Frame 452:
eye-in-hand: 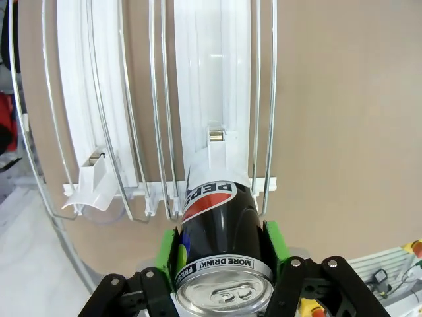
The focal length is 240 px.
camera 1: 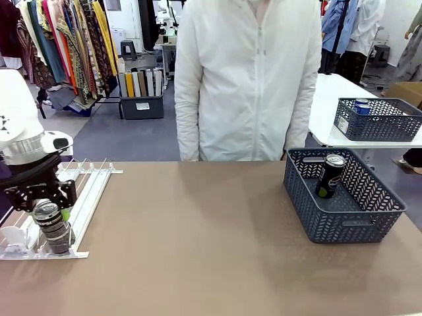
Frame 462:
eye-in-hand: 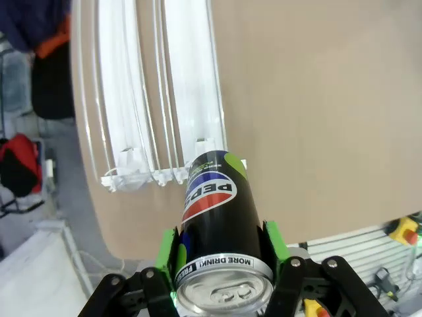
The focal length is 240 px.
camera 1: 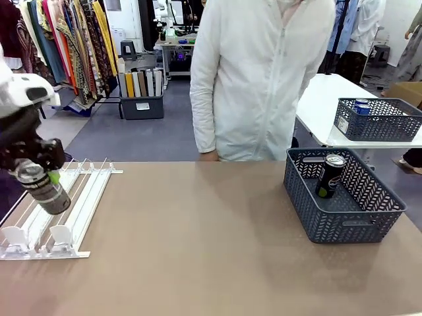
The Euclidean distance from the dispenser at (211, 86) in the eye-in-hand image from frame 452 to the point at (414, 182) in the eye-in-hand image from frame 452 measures 0.330 m.
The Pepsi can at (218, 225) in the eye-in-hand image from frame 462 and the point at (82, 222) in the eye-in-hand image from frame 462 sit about 1.591 m from each other.
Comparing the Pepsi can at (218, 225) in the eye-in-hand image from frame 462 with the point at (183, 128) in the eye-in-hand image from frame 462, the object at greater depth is the point at (183, 128) in the eye-in-hand image from frame 462.
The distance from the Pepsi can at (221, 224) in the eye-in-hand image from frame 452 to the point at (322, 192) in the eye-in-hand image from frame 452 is 0.194 m.
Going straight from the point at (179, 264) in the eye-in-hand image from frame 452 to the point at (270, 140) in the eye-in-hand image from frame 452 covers 0.157 m.
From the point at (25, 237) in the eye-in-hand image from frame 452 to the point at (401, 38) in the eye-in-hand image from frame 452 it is 1.720 m.
